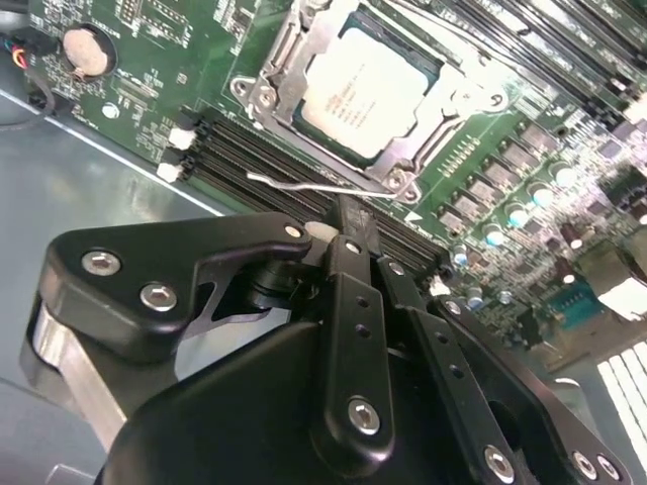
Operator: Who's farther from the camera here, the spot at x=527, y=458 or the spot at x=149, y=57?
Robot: The spot at x=149, y=57
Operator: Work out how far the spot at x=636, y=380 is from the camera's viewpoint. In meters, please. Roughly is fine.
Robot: 0.18 m
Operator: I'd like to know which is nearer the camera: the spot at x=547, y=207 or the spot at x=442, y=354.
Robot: The spot at x=442, y=354
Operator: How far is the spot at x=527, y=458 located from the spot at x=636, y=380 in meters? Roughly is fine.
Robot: 0.13 m
